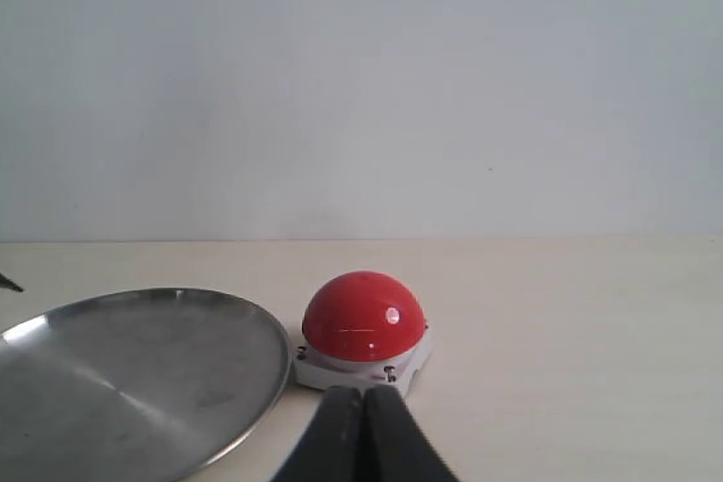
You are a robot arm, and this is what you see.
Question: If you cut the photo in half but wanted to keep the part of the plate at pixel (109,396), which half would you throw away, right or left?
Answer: right

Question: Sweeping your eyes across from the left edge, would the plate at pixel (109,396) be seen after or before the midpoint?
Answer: before

